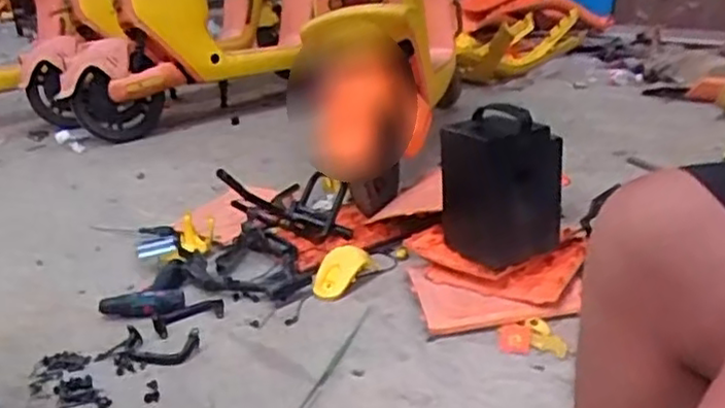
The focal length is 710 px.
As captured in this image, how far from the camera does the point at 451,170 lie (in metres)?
1.404

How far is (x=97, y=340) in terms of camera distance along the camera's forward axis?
1.385 meters

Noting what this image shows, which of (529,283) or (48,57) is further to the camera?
(48,57)

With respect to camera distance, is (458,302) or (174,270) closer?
(458,302)

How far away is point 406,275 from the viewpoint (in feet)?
4.978

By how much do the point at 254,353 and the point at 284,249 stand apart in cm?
37.1

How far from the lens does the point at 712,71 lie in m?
2.463

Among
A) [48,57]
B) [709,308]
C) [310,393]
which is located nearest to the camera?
[709,308]

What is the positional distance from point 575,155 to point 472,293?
907mm

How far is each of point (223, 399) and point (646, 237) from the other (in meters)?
0.848

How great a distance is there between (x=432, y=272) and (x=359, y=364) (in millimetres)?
311

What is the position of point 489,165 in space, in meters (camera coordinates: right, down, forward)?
(0.238, -0.073, 1.373)

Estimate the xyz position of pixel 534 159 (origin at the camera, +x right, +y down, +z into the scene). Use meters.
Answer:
(0.328, -0.086, 1.400)

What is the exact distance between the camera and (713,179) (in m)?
0.513

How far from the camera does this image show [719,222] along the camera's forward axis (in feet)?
1.615

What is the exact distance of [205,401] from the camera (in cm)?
119.2

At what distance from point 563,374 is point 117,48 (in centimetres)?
186.9

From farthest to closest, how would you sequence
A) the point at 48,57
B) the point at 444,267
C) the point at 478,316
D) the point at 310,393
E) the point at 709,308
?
the point at 48,57
the point at 444,267
the point at 478,316
the point at 310,393
the point at 709,308

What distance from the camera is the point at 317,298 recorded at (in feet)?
4.863

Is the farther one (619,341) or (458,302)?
(458,302)

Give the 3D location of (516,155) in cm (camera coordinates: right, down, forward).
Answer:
(28.8, -9.3, 137.7)

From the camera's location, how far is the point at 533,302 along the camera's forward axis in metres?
1.383

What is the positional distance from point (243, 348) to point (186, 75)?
153.8cm
